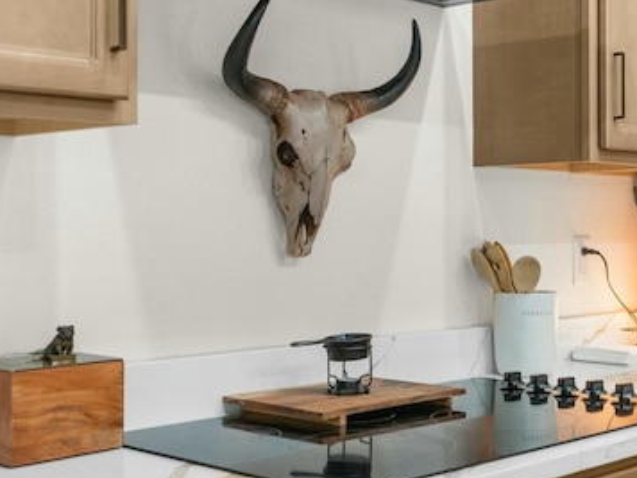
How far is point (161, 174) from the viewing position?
1947 millimetres

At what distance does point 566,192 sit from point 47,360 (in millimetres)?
1543

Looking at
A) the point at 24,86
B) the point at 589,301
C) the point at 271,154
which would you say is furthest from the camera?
the point at 589,301

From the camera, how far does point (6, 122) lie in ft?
5.35

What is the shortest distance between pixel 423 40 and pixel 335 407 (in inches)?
38.2

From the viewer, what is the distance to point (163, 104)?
6.41ft

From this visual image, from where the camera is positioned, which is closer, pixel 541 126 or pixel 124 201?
pixel 124 201

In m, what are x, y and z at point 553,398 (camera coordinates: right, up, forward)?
(0.45, -0.31, 2.07)

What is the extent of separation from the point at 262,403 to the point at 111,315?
29cm

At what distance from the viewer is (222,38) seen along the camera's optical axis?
203 centimetres

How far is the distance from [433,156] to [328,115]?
0.38 meters

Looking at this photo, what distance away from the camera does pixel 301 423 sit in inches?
71.3

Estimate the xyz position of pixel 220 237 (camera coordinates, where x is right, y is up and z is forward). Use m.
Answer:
(-0.18, 0.00, 2.03)

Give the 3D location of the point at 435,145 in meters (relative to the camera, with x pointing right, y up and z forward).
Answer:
(0.26, 0.21, 2.42)

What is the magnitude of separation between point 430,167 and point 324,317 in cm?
45

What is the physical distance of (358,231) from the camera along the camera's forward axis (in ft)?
7.41

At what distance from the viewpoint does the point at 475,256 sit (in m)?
2.47

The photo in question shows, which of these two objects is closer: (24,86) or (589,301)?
(24,86)

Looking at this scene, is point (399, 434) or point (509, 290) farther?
point (509, 290)

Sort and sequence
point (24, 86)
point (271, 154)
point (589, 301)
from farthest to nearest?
1. point (589, 301)
2. point (271, 154)
3. point (24, 86)

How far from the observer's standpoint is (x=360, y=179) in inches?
89.1

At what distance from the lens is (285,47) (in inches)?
84.1

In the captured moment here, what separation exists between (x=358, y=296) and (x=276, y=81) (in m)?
0.47
